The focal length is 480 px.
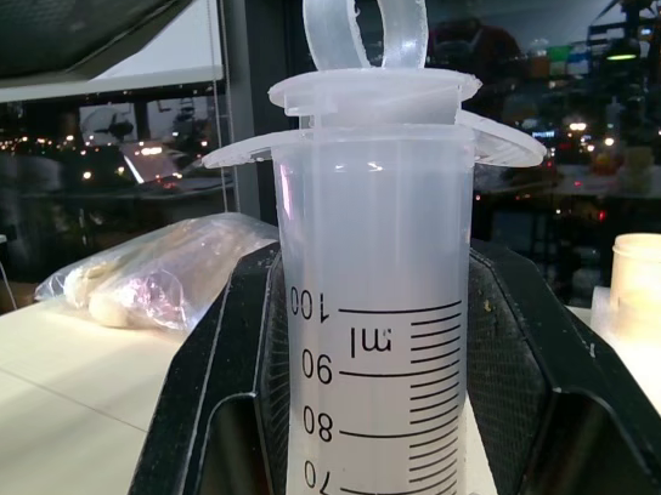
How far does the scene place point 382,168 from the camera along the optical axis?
0.073 m

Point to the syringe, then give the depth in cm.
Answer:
(372, 311), 7.5 cm

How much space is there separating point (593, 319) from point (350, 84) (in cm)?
42.0

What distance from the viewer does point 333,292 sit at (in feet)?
0.252

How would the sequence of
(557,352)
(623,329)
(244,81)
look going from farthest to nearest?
(244,81)
(623,329)
(557,352)

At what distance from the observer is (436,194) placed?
7.4cm

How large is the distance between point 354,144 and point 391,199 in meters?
0.010

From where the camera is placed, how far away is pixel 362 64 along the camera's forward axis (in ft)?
0.256

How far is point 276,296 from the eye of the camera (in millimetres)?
79

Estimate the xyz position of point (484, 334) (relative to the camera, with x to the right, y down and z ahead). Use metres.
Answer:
(0.024, 0.014, 0.079)

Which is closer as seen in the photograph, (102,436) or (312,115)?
(312,115)

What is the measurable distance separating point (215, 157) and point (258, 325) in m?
0.039

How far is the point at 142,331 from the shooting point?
582mm

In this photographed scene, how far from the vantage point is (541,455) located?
0.063 m

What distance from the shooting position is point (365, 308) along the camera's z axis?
0.247 feet

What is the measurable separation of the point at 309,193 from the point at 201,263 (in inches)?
21.11

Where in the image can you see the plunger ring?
[365,7]

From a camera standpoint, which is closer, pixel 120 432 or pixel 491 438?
pixel 491 438

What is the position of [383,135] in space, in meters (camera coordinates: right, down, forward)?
(0.008, -0.017, 0.072)
